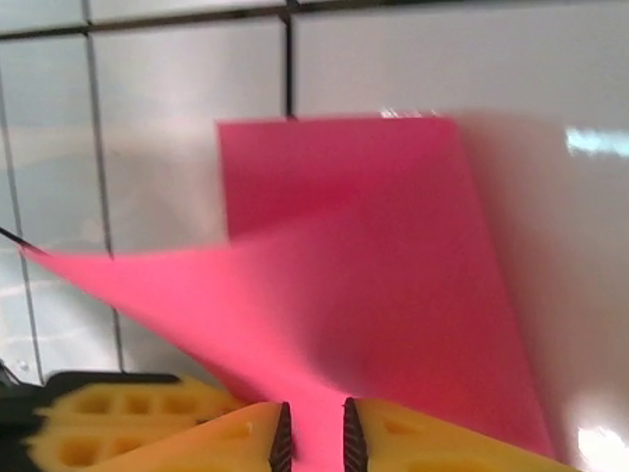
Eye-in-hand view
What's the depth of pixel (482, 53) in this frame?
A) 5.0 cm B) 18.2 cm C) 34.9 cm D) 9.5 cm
D)
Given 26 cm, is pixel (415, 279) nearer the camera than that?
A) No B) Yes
B)
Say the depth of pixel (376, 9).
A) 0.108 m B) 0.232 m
A)
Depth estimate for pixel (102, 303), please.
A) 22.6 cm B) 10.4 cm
A)
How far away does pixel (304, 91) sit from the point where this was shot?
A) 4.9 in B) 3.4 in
A)
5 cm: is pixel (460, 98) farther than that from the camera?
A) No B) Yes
B)
